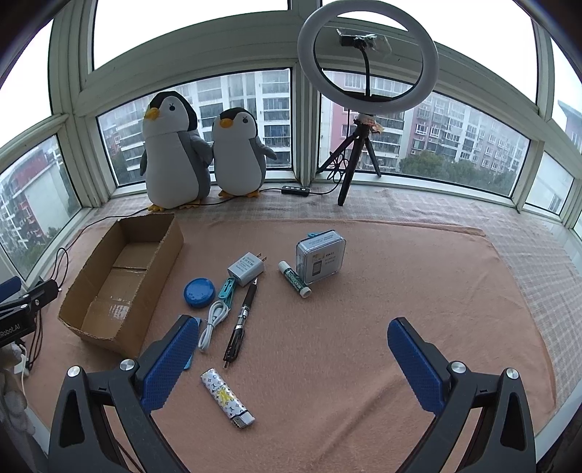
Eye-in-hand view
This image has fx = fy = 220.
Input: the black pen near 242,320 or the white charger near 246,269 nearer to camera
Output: The black pen
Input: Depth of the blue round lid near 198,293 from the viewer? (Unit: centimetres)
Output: 31 cm
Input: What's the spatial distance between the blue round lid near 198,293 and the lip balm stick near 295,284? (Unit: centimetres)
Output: 15 cm
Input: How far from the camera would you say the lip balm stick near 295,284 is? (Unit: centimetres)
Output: 33 cm
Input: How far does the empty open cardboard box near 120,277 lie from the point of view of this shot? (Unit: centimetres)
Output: 34 cm
